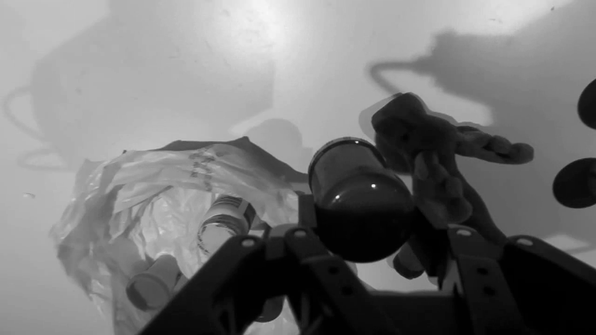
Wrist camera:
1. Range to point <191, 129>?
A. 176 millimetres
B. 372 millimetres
B
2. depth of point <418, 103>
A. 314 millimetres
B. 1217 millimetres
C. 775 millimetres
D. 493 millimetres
A
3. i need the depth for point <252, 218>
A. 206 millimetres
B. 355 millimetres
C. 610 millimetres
B
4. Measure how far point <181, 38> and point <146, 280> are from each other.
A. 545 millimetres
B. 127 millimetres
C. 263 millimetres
C
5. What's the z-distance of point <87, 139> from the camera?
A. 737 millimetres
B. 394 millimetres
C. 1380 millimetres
B
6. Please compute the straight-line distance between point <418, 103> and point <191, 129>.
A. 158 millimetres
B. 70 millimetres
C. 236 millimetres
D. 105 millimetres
C
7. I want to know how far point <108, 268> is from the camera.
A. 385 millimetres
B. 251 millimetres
A
